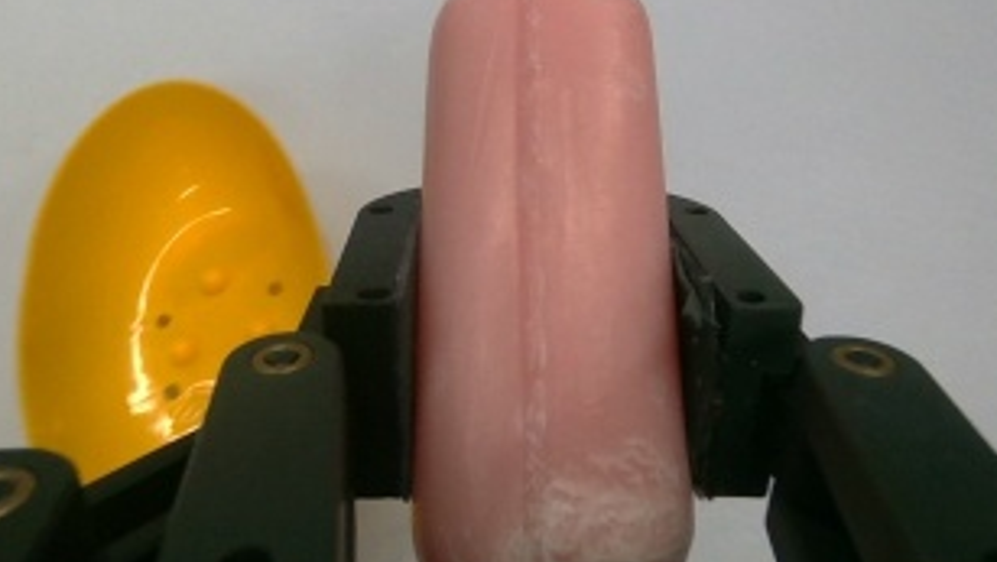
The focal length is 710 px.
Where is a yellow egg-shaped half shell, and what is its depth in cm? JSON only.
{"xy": [173, 274], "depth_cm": 19.7}
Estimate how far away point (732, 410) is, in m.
0.081
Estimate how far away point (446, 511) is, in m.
0.081
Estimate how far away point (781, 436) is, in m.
0.080
